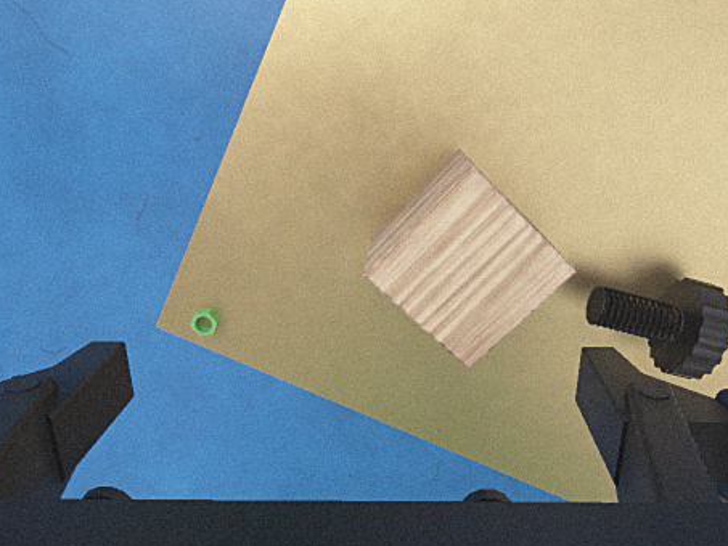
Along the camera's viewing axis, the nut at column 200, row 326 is 25.6 cm out.
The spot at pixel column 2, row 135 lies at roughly 23.9 cm from the camera.
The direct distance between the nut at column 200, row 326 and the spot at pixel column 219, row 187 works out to 5.9 cm.
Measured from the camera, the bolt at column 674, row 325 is 21.7 cm away.
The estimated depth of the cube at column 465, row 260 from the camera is 19.1 cm.
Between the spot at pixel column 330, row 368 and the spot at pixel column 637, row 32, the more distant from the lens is the spot at pixel column 330, row 368.
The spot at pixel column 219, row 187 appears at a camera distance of 23.9 cm.
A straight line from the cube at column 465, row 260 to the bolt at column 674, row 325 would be 9.2 cm long.
